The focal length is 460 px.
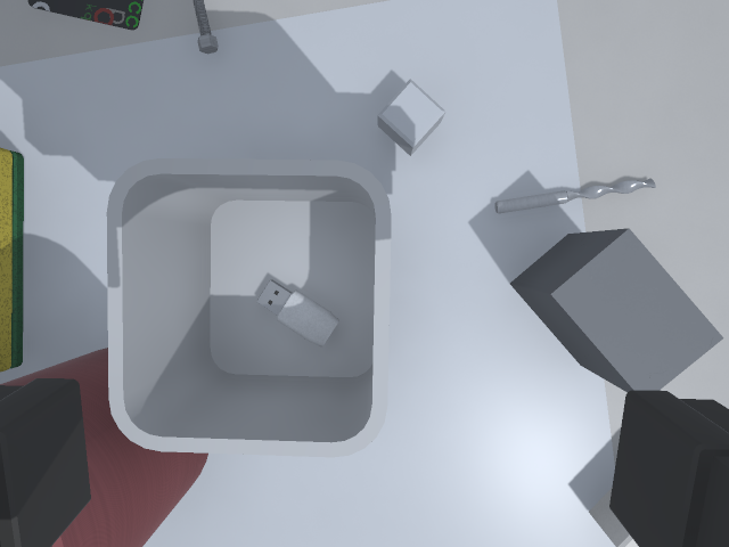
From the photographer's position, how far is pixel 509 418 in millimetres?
220

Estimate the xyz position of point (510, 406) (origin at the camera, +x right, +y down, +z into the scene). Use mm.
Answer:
(69, 63, 219)

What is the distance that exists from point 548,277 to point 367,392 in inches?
3.30

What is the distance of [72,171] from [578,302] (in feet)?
0.757

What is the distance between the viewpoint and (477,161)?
21.4cm

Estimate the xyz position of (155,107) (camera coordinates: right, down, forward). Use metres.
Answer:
(-0.099, -0.078, 0.219)

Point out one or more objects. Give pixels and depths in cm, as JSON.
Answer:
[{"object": "USB stick", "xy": [299, 312], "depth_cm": 21.0}, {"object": "cube", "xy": [410, 117], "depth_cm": 19.4}, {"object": "block", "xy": [616, 309], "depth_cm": 16.3}, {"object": "bolt", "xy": [205, 37], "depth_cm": 20.9}]

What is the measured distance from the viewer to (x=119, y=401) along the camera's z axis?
0.146 m

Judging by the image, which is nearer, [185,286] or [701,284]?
[185,286]

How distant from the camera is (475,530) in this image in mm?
223

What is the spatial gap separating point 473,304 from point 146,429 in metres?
0.144

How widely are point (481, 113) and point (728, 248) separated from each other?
5.08 inches

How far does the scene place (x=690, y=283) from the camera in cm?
21.4

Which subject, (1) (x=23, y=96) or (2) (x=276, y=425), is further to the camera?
(1) (x=23, y=96)

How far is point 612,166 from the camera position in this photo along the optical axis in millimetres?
212

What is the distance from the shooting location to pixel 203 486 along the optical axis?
0.227 meters

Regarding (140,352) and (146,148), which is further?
(146,148)

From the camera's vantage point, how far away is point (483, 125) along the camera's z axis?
21.3 centimetres
